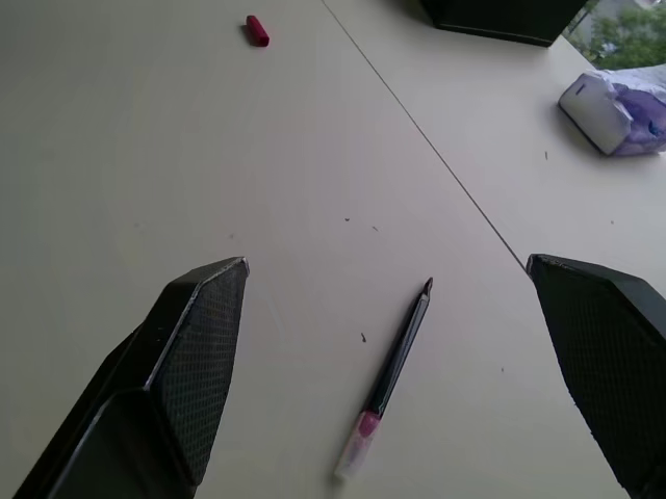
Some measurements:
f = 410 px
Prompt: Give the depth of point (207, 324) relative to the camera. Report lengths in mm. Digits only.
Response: 77

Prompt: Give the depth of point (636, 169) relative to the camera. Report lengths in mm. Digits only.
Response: 457

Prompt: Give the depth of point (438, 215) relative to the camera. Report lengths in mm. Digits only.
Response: 323

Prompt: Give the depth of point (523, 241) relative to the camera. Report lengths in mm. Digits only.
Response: 334

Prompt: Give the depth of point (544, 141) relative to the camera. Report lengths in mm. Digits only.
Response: 437

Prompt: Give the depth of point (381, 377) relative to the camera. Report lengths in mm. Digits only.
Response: 222

